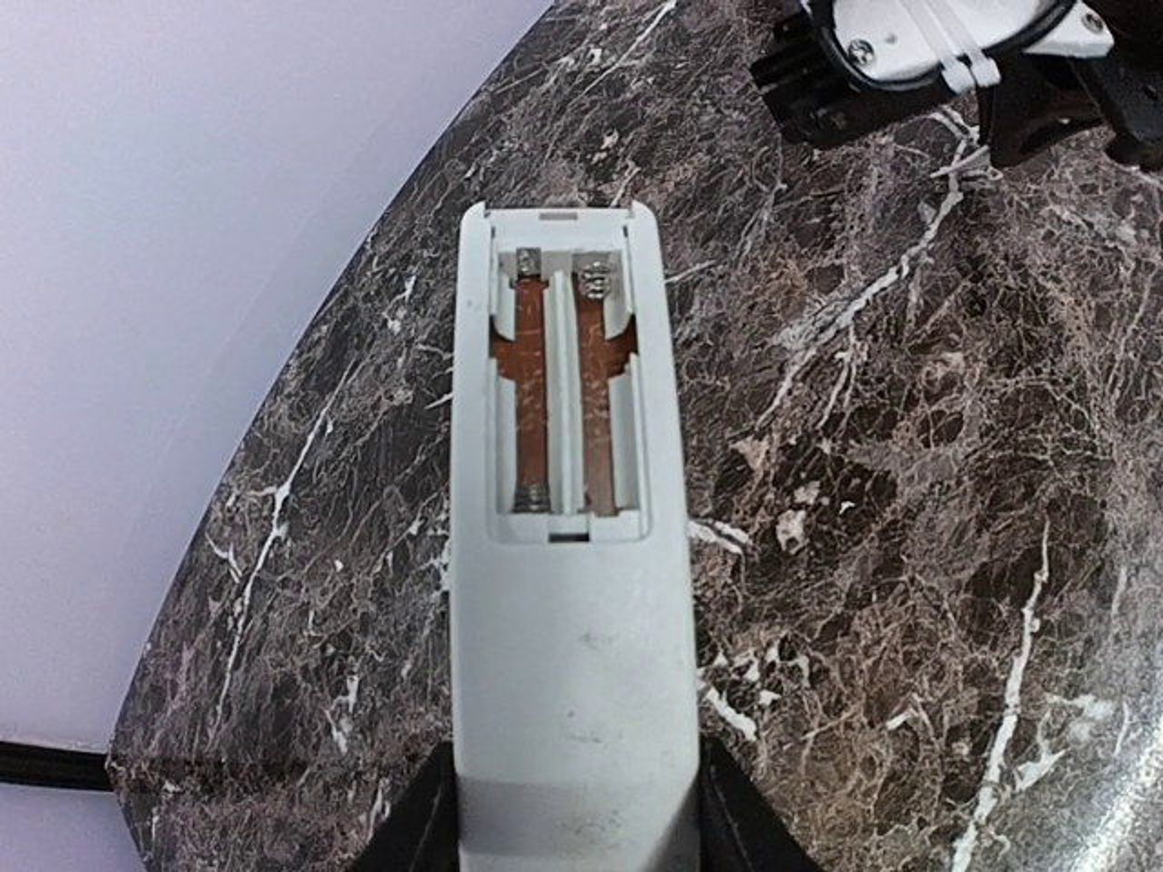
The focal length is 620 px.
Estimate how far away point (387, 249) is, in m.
0.42
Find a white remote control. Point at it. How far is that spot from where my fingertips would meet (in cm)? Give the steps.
Where the fingertips would meet: pixel (581, 767), depth ≈ 9.2 cm
White remote control: pixel (573, 600), depth ≈ 8.6 cm
Forward = object depth − fingertip depth = 8.6 − 9.2 = -0.6 cm
Right of the fingertips ≈ -0.2 cm
Down from the fingertips ≈ -3.1 cm
Straight-line distance = √(forward² + right² + down²) = √((-0.6)² + (-0.2)² + (-3.1)²) = 3.2 cm
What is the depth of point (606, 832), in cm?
7.5
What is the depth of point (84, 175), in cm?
30.0
